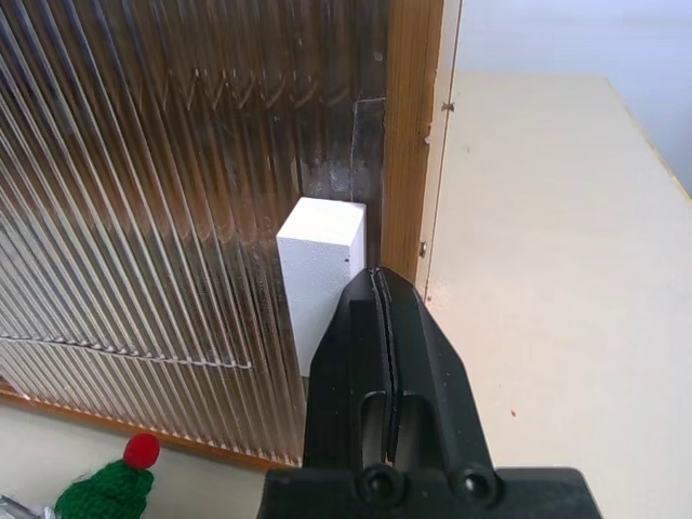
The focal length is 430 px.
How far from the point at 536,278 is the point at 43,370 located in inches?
11.91

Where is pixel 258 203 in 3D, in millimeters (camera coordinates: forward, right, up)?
(115, -22, 14)

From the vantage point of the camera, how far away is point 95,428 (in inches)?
8.65

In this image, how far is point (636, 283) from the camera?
11.58 inches

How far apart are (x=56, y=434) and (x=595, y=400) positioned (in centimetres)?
29.8

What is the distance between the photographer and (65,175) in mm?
126

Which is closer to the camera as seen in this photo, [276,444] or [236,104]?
[236,104]

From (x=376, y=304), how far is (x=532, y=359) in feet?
0.661

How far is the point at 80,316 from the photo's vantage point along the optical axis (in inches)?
6.78

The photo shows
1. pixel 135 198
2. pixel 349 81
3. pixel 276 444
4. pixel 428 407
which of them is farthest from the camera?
pixel 276 444

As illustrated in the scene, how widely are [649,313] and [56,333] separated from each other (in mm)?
338

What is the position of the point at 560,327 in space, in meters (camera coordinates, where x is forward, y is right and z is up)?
(0.267, 0.140, -0.045)

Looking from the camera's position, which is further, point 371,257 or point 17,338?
point 17,338

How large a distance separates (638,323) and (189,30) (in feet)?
0.984

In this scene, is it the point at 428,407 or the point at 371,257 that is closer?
the point at 428,407

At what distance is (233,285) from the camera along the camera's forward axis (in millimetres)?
135

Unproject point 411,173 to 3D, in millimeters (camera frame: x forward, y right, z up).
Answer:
(98, 16, 19)

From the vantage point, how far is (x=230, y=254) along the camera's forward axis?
0.128 m

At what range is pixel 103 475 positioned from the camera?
20.8 cm

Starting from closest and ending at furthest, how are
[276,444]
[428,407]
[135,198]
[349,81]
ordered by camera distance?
[428,407] → [349,81] → [135,198] → [276,444]

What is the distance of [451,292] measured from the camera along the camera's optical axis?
29.2cm

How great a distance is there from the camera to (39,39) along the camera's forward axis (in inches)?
3.95

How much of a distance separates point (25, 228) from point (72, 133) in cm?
4.9
